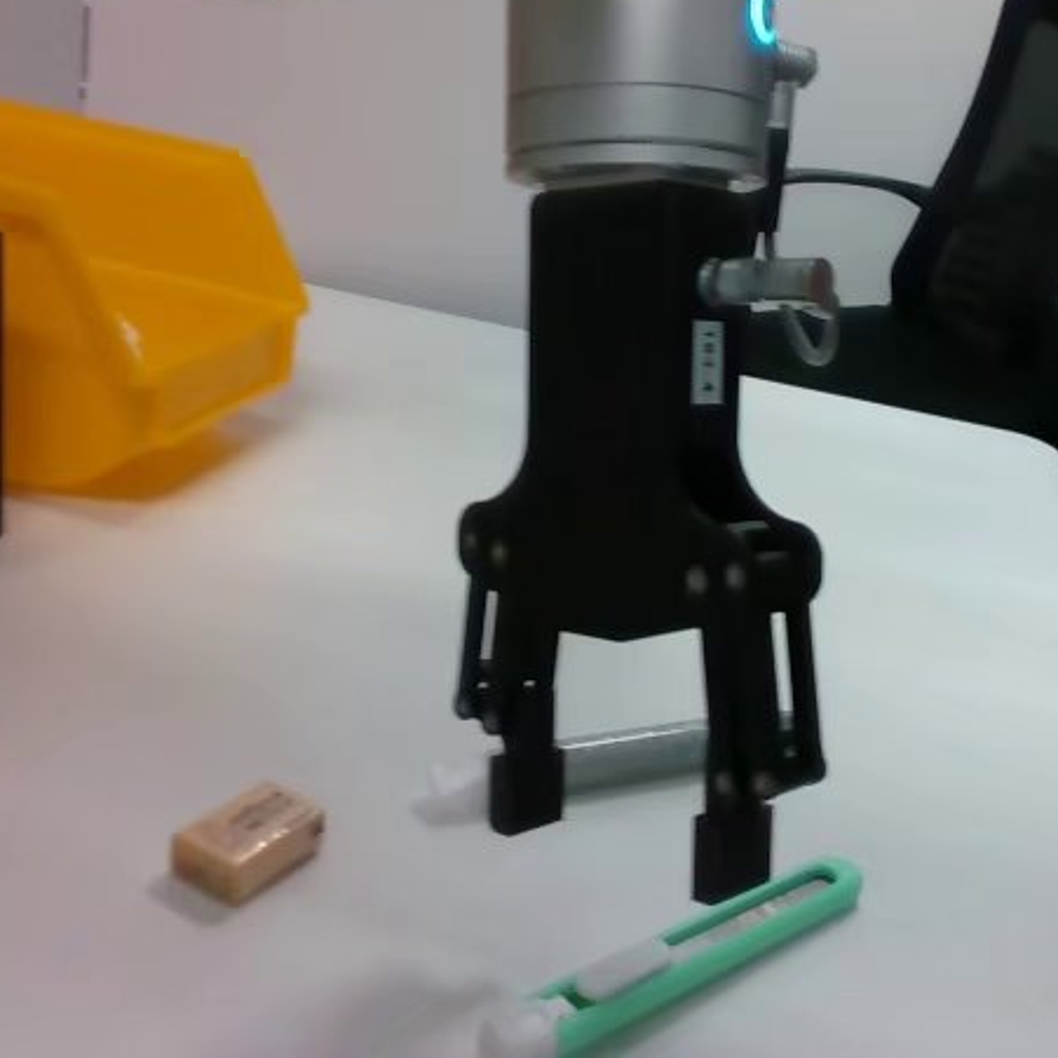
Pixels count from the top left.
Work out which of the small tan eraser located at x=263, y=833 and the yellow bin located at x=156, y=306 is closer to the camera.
The nearer one is the small tan eraser.
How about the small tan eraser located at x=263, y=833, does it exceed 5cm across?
no
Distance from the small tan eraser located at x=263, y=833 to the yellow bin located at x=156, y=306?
Around 35.0cm, point to point.
